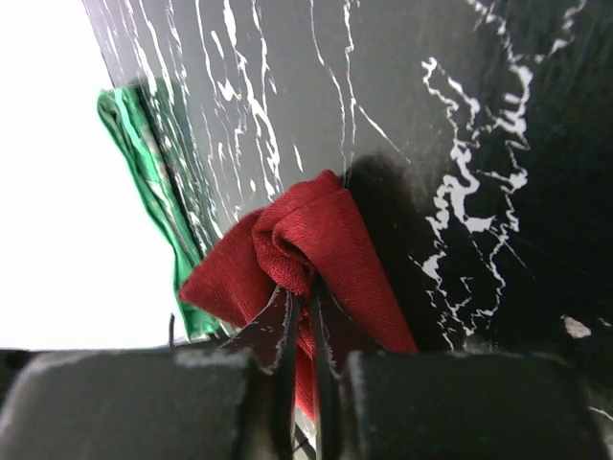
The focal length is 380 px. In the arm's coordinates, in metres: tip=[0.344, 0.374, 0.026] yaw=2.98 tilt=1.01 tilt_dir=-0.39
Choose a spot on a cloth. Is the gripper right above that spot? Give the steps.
Cloth: at (120, 109)
Going straight down, the gripper lands at: (305, 282)
Error right in the image ≈ -0.310 m
Error up in the image ≈ -0.022 m, ignoring height (the point only appears above the landing spot because of the viewpoint)
Image right, in the arm's axes = (cos(yaw), sin(yaw)) = (cos(2.98), sin(2.98)) = (-0.987, 0.161)
Image up, in the arm's axes = (-sin(yaw), cos(yaw)) = (-0.161, -0.987)
Move = error right × image right + error up × image up = -0.310 × (-0.987, 0.161) + (-0.022) × (-0.161, -0.987) = (0.310, -0.028) m
Goal = tip + move = (0.344, 0.374) + (0.310, -0.028) = (0.654, 0.346) m
Distance to move = √(0.310² + (-0.028)²) = 0.311 m
Lined up (within 0.02 m)? 0.311 ≥ 0.02, so no
